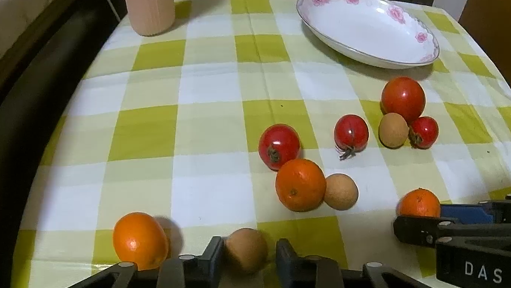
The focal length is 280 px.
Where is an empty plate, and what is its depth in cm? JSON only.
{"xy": [368, 31], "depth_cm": 30.5}
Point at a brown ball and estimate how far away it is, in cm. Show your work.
Pixel: (246, 254)
Opposite edges: (244, 227), (250, 275)
Span in pixels = √((250 - 244)² + (275 - 227)²) = 48 px
Actual span ≈ 2.7 cm
Distance = focal length · actual span / span in pixels = 280 · 2.7 / 48 = 15.8 cm
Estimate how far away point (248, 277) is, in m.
0.163
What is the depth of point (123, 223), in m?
0.147
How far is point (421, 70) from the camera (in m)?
0.283
